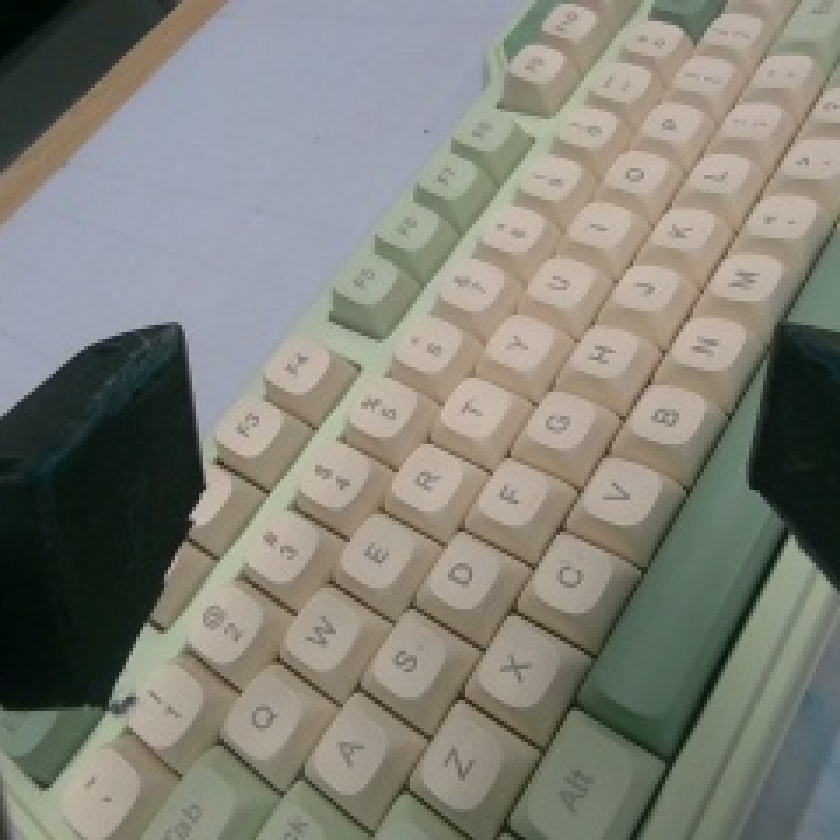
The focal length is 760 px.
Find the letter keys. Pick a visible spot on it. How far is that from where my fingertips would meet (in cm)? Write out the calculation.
Where the fingertips would meet: pixel (472, 388), depth: about 10.8 cm
Letter keys: pixel (519, 474), depth: about 15.5 cm
Ahead = object depth - fingertip depth = 15.5 - 10.8 = 4.7 cm
Right of the fingertips: about 1.2 cm
Down from the fingertips: about 1.5 cm
Total distance = sqrt(ahead^2 + right^2 + down^2) = sqrt(4.7^2 + 1.2^2 + 1.5^2) = 5.1 cm
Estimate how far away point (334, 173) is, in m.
0.294
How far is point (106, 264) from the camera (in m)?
0.316
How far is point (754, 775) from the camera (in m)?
0.127
